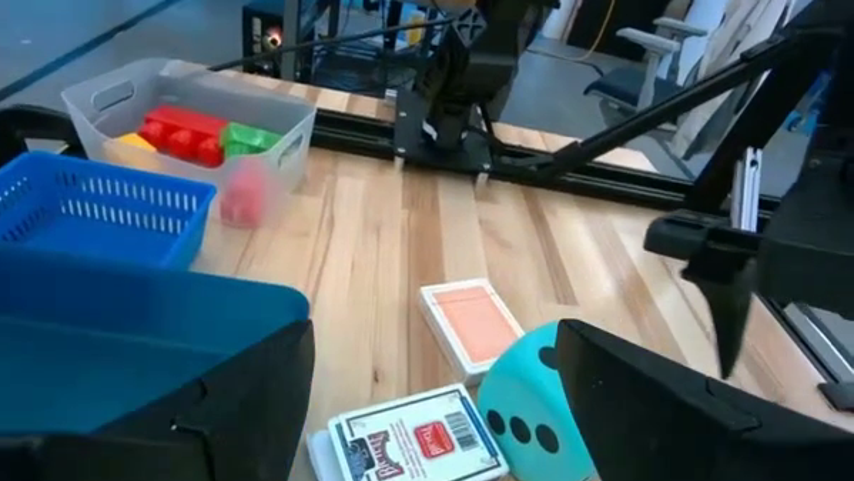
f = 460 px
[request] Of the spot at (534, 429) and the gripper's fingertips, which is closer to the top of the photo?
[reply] the gripper's fingertips
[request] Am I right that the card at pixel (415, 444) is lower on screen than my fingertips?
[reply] yes
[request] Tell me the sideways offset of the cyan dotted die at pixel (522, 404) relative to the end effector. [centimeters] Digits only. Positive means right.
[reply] +6.1
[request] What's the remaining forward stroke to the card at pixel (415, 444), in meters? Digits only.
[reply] 0.131
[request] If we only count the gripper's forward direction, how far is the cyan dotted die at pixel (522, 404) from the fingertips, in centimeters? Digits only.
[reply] 12.9
